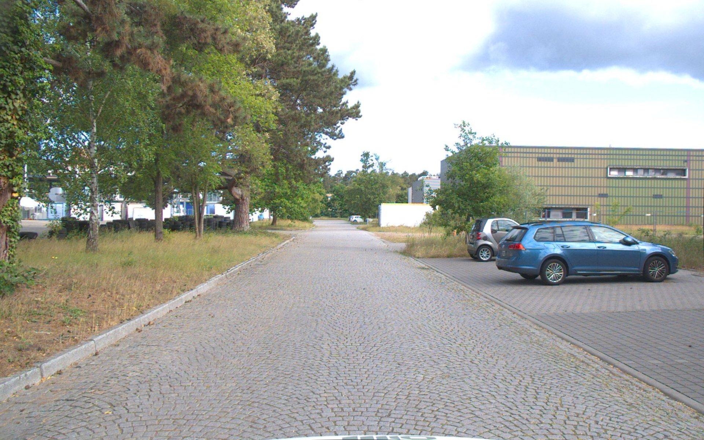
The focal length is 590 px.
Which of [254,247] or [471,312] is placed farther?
[254,247]

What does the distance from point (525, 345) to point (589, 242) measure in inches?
321

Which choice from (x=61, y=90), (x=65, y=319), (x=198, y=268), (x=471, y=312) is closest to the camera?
(x=65, y=319)

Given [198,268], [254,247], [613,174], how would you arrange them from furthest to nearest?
[613,174], [254,247], [198,268]

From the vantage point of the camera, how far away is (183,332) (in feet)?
25.9

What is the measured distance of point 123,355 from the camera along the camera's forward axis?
6.64 m

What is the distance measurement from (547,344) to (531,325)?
1729mm

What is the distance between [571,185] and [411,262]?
207 feet

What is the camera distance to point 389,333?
7812 mm

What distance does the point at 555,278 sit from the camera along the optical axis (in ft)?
47.4

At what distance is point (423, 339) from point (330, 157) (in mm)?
36282

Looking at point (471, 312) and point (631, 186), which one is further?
point (631, 186)

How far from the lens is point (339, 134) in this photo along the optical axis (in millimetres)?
40311

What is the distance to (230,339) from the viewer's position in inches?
289

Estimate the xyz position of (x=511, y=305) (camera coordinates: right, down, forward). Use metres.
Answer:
(2.93, 1.62, 11.27)

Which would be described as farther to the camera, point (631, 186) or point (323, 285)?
point (631, 186)

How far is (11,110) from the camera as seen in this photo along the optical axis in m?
8.50

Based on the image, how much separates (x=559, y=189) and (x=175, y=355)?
77188 millimetres

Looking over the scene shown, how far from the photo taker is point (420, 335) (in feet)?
25.3

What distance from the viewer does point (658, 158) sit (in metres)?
78.6

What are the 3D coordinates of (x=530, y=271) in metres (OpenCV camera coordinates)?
(4.22, 1.28, 14.50)

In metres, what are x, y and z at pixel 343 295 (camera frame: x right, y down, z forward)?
(-0.27, 1.44, 11.38)

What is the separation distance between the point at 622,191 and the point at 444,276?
230 feet
